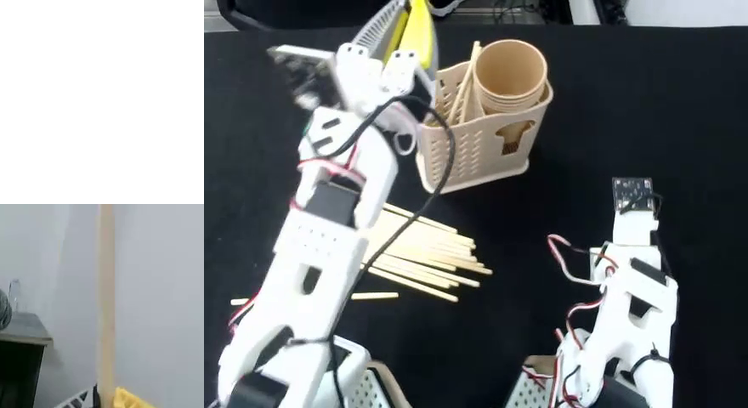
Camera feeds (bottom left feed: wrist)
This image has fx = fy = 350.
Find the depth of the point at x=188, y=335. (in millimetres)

roughly 840 mm

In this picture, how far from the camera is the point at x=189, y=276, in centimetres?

roughly 84.8 cm

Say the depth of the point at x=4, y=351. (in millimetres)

roughly 1400 mm

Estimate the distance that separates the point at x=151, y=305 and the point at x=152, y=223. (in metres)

roughly 0.225 m

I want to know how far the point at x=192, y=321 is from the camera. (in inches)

roughly 32.7 in

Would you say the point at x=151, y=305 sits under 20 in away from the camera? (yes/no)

no

